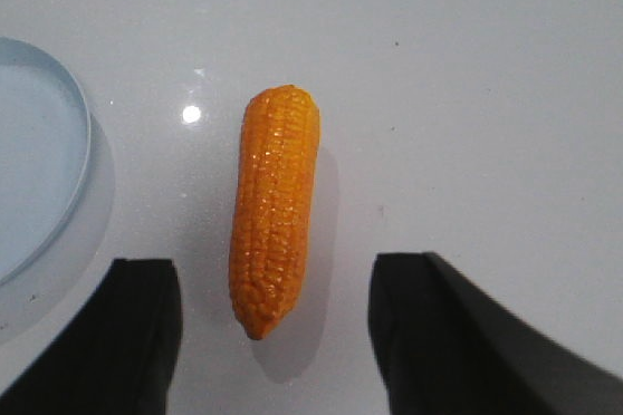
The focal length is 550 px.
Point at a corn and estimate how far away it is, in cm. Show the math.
Position in the image: (281, 118)
Edge pixels: (261, 338), (284, 86)
Apparent size = sqrt((284 - 261)**2 + (338 - 86)**2) = 253 px
Actual size ~ 13.3 cm
Depth = focal length * actual size / apparent size = 550 * 13.3 / 253 = 28.9 cm
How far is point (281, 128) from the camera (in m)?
0.291
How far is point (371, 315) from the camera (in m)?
0.113
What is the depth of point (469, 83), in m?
0.347
